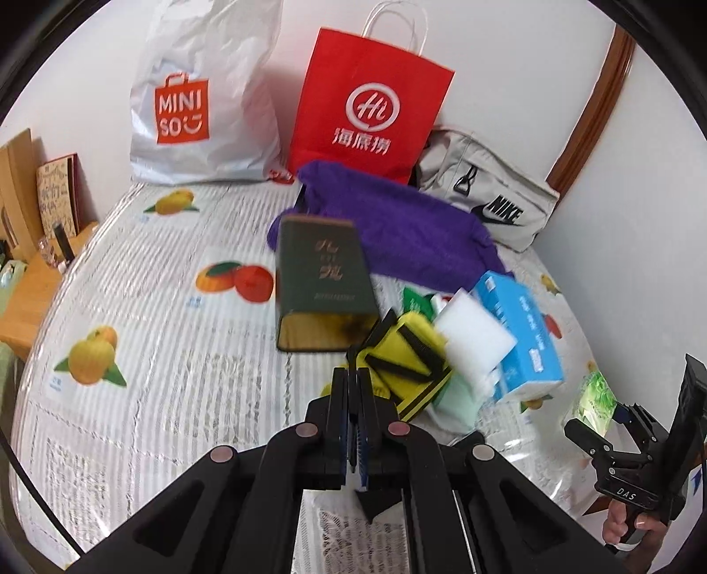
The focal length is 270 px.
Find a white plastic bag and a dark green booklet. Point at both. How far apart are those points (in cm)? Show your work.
White plastic bag: pixel (204, 122), depth ≈ 24.9 cm
Dark green booklet: pixel (327, 307), depth ≈ 19.6 cm
Gap across the image ≈ 28.9 cm
Depth gap = 24.9 - 19.6 = 5.3 cm
Straight-line distance = √(gap across the image² + depth gap²) = √(28.9² + 5.3²) = 29.4 cm
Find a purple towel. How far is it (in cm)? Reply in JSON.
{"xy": [416, 238], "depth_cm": 40.2}
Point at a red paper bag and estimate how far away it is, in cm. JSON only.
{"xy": [371, 98], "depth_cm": 32.9}
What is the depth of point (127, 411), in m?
0.15
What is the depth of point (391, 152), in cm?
41.1
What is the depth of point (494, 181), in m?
0.42
